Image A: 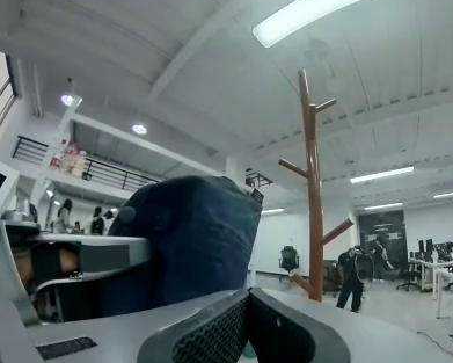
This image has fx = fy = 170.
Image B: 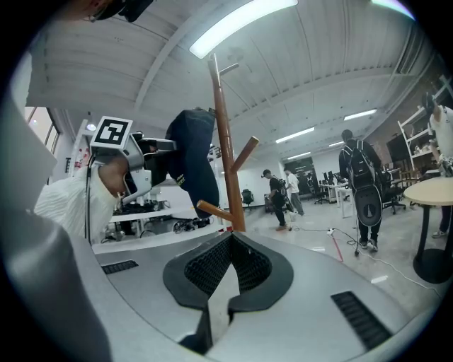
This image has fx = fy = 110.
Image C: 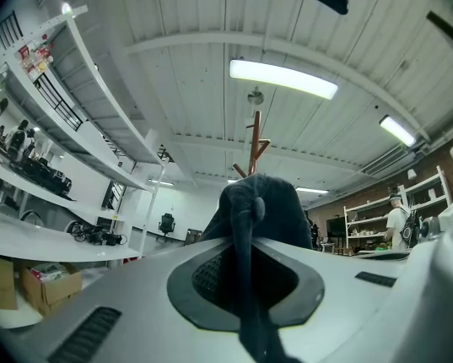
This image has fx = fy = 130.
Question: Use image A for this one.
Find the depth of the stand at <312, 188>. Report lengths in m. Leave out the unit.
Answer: 0.38

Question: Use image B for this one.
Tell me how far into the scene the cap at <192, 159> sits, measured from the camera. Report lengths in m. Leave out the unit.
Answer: 0.21

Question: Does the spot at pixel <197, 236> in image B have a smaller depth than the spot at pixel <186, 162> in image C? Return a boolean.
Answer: True

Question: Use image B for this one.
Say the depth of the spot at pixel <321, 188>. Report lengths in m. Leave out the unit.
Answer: 4.02

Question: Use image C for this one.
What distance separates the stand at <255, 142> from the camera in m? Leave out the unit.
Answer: 0.53

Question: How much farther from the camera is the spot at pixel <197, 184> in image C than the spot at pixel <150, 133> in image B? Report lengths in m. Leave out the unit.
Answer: 3.22

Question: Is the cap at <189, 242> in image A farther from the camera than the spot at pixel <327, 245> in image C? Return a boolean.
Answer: False

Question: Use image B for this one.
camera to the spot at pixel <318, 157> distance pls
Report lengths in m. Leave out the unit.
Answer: 4.08

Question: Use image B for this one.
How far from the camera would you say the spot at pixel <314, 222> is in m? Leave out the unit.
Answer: 2.16

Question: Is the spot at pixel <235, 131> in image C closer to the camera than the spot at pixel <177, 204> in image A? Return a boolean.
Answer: False

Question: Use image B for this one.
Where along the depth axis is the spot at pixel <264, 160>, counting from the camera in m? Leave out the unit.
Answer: 4.69

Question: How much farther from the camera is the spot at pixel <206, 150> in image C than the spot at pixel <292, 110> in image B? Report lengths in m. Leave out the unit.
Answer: 0.99

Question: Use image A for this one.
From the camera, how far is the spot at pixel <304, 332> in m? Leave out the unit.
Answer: 0.05

